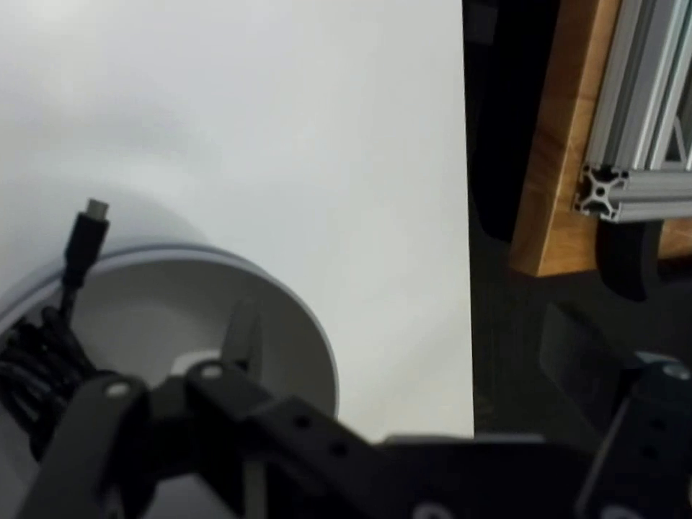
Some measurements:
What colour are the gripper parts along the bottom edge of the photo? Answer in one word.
Black
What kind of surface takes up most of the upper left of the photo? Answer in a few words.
A plain white tabletop
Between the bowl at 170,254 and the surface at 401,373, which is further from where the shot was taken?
the surface at 401,373
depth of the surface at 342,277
0.355 metres
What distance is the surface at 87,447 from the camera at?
0.087 metres
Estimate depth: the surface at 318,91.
0.306 metres
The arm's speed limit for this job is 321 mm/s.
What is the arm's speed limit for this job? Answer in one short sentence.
The arm's speed limit is 321 mm/s.
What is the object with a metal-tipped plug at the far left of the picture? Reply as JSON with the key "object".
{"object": "cable"}
